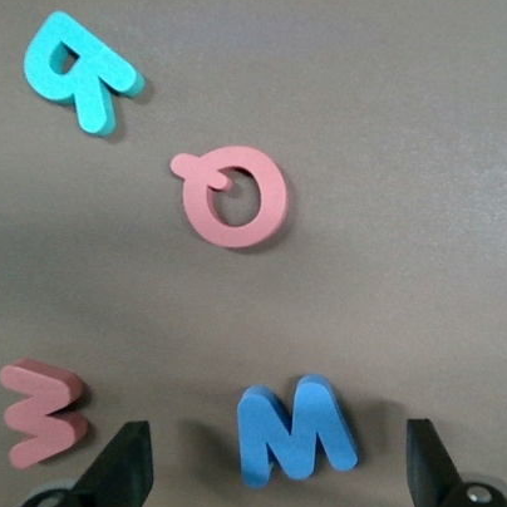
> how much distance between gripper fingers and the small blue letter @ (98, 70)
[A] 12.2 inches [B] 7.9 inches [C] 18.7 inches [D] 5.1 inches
D
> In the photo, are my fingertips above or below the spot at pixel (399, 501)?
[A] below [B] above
B
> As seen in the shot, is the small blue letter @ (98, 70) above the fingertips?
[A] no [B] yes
B
